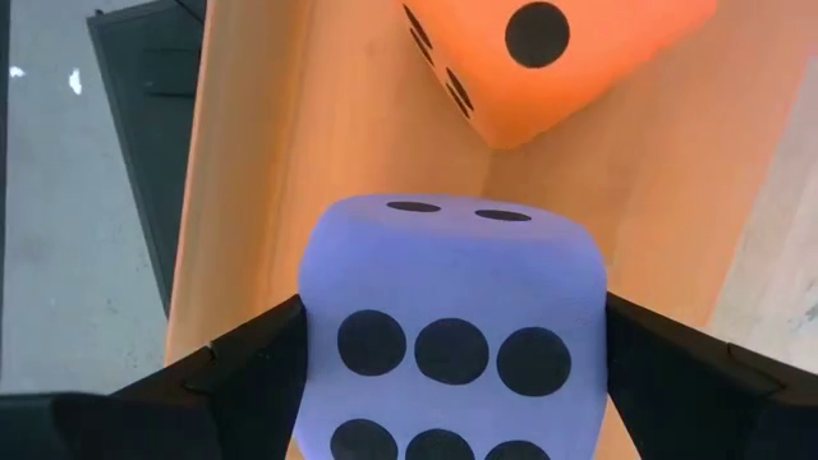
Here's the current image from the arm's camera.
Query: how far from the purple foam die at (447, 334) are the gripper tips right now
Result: about 0.021 metres
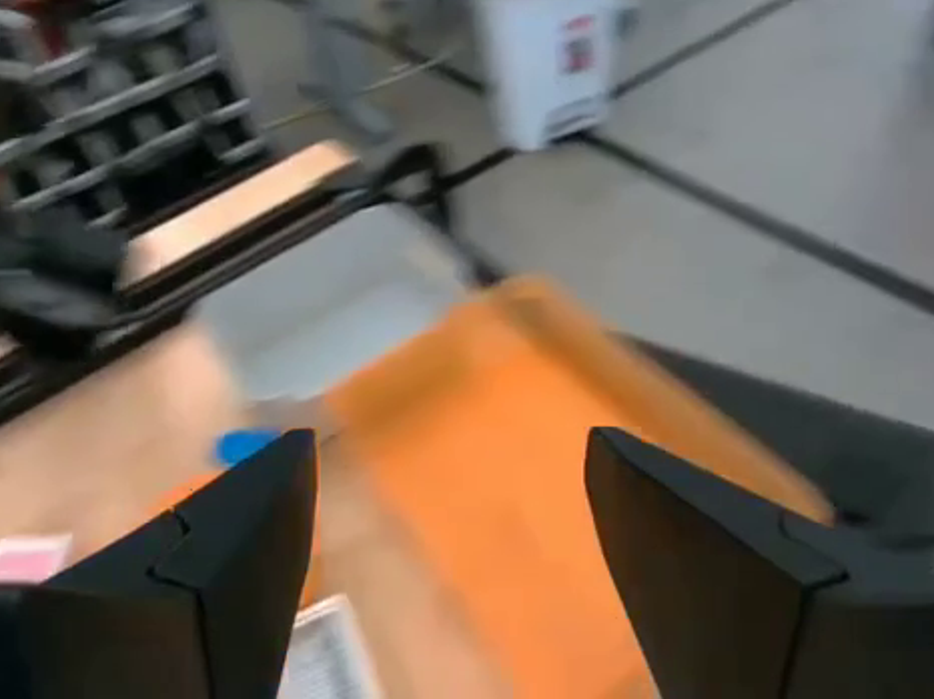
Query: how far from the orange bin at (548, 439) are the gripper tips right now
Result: about 0.381 metres
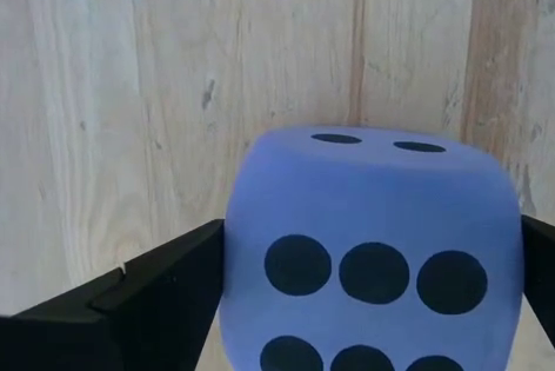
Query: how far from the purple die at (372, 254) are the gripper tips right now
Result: about 0.020 metres
